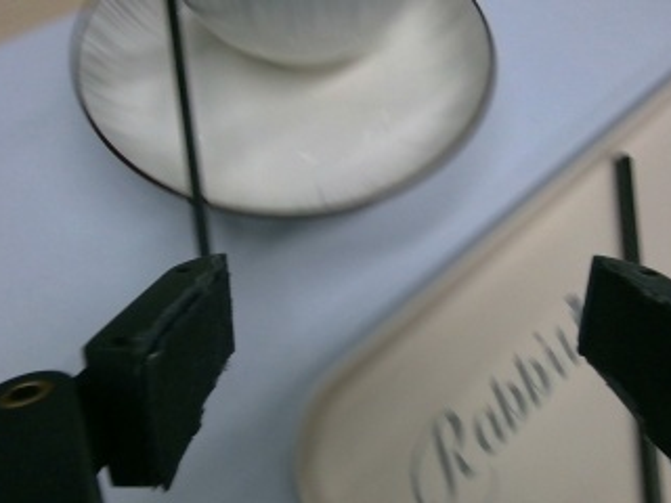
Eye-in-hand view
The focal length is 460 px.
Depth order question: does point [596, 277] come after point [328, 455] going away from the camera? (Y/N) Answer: N
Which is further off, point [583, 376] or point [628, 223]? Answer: point [628, 223]
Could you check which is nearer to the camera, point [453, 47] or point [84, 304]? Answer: point [84, 304]
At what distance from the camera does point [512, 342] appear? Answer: 175 millimeters
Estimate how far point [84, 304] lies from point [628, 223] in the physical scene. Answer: 234 millimeters
